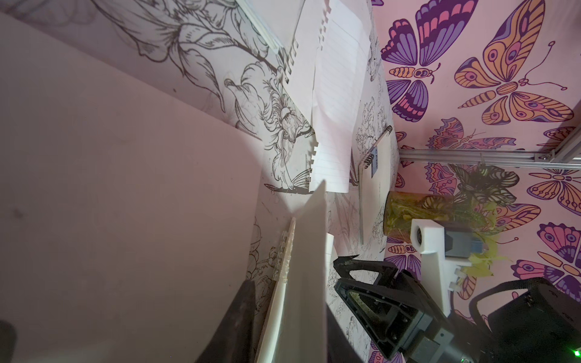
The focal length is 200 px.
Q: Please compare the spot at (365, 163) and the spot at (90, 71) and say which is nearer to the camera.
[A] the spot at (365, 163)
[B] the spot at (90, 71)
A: B
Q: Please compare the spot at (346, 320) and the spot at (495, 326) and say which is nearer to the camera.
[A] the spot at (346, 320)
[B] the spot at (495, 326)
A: A
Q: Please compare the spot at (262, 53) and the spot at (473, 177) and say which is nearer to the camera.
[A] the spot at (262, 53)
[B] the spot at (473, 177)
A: A
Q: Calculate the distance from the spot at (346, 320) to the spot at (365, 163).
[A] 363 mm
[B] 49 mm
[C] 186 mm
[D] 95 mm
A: A
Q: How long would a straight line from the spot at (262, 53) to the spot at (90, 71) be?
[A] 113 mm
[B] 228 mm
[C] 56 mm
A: A
